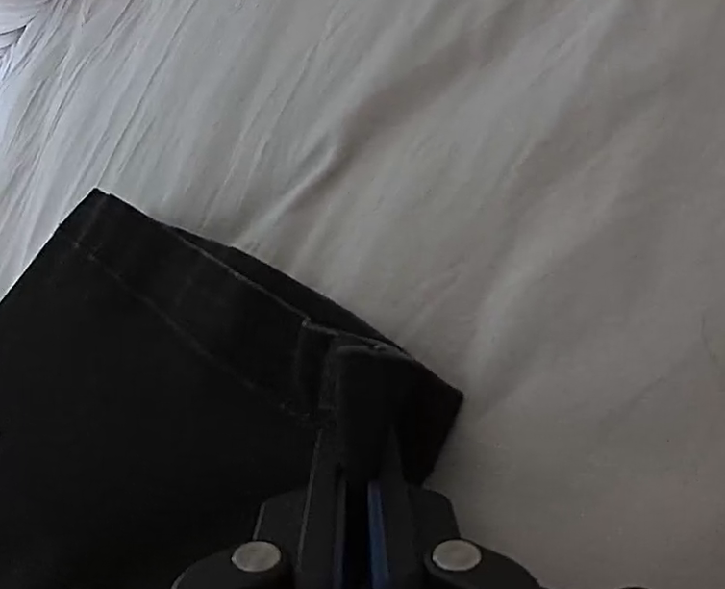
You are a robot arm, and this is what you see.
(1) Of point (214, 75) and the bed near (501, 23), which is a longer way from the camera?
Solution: Point (214, 75)
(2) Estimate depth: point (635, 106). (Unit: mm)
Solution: 145 mm
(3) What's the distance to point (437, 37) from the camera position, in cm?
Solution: 20.0 cm
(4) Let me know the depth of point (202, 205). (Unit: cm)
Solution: 25.0 cm
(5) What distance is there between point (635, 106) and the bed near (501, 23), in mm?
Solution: 65 mm
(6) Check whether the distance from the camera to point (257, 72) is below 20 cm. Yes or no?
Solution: No
